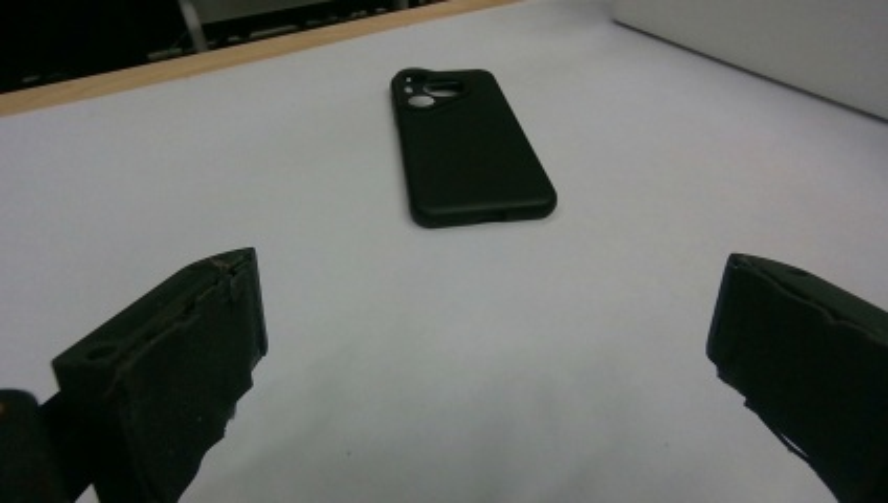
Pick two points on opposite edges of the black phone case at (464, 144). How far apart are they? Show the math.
True size ≈ 7.6 cm
Endpoints: (403, 155), (525, 135)
Size in pixels = √((525 - 403)² + (155 - 135)²) = 124 px
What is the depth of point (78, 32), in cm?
139.4
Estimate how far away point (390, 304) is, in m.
0.198
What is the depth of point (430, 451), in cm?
15.5
